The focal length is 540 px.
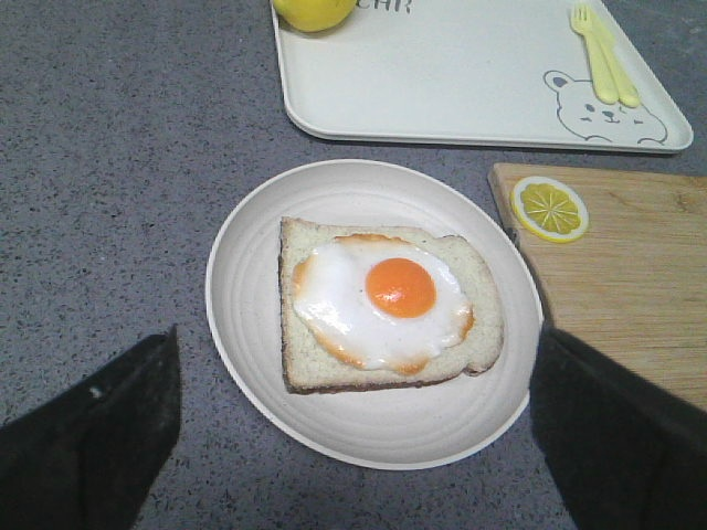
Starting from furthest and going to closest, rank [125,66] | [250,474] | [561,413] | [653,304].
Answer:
1. [125,66]
2. [653,304]
3. [250,474]
4. [561,413]

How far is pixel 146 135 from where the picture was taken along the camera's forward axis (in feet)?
1.221

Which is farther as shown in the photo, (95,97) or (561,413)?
(95,97)

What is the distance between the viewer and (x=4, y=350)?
273 mm

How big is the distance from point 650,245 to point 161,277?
0.338m

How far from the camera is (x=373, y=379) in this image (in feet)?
0.951

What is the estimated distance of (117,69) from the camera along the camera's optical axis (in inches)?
15.82

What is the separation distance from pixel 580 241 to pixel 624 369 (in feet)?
1.052

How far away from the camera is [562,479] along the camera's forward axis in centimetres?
9.3

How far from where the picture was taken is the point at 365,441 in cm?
27.9

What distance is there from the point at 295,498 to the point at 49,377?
0.136 meters

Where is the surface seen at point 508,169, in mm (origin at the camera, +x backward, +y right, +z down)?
(-412, 117, -54)

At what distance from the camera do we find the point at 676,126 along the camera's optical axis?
510 millimetres

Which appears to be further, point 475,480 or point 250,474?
point 475,480

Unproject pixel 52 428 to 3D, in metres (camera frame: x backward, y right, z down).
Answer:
(-0.070, -0.038, 0.024)

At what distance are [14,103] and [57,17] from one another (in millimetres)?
98

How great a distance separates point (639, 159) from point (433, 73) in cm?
19.5

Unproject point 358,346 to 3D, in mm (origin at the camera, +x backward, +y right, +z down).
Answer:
(-292, 2, 57)

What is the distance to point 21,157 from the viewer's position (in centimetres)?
34.0

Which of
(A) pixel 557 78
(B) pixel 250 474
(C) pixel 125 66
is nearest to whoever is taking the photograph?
(B) pixel 250 474

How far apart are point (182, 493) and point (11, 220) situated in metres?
0.184

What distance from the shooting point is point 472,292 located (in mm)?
334

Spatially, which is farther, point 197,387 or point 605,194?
point 605,194
